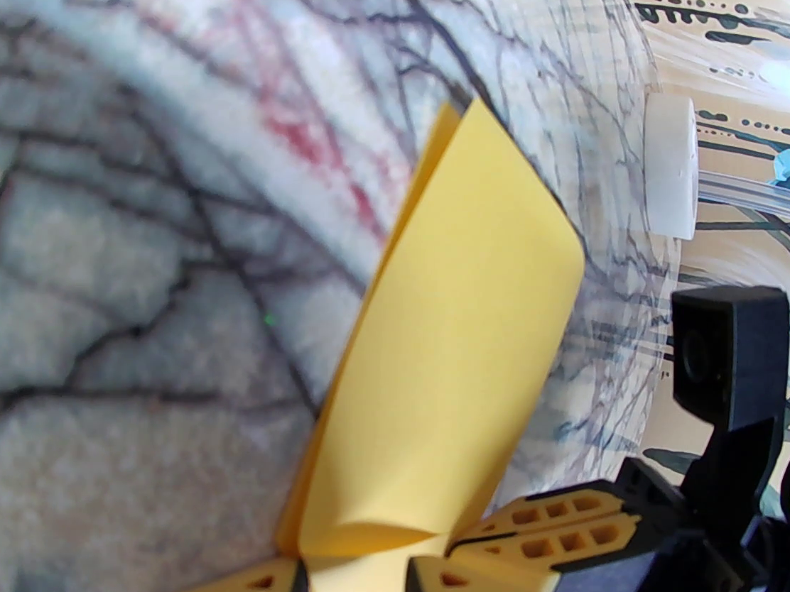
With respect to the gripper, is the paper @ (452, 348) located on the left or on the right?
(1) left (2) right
(2) right

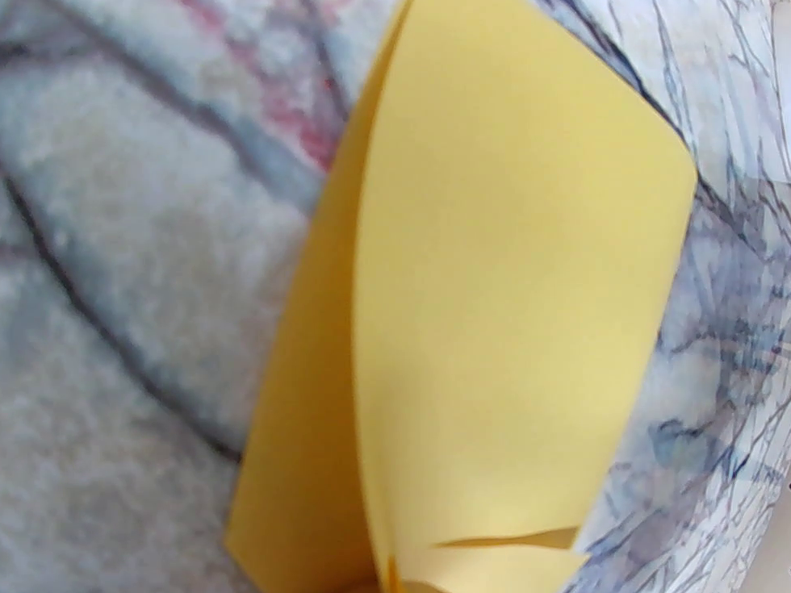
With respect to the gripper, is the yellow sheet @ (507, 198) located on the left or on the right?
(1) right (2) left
(1) right

